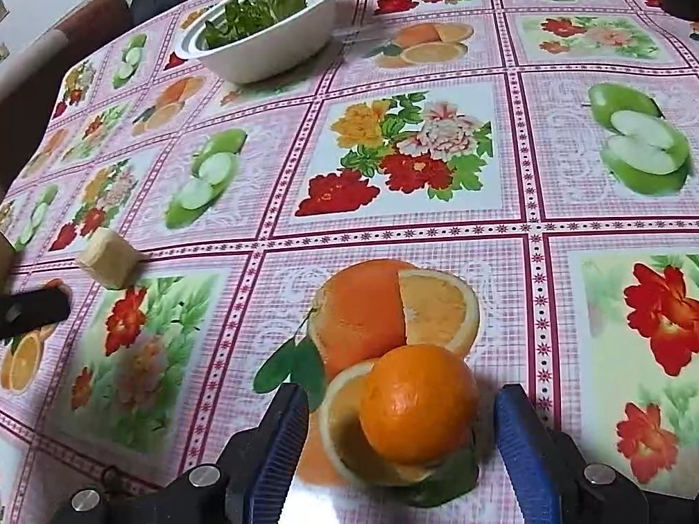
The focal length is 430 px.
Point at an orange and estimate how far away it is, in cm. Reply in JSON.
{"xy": [419, 401], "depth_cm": 10.3}
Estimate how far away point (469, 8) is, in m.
0.305
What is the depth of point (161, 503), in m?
0.065
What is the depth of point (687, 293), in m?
0.128
